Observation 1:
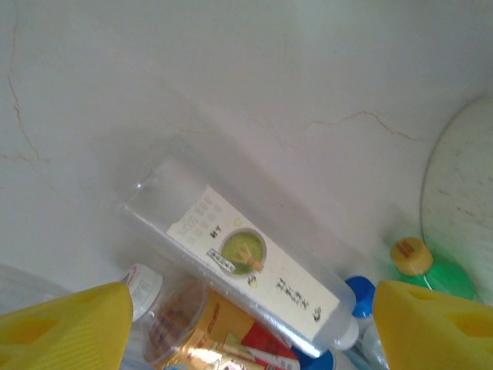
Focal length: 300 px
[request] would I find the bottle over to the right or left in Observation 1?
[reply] Right
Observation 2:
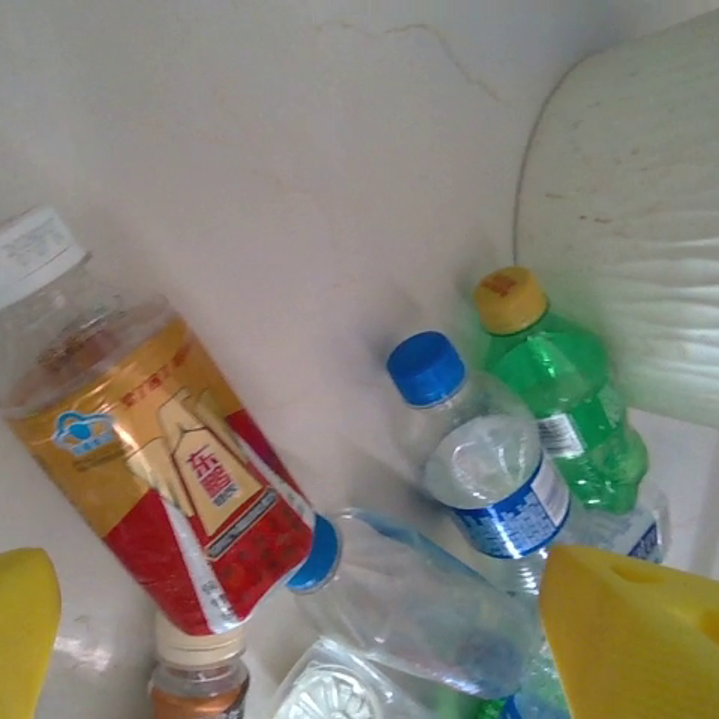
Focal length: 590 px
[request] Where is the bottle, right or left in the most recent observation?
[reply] Right
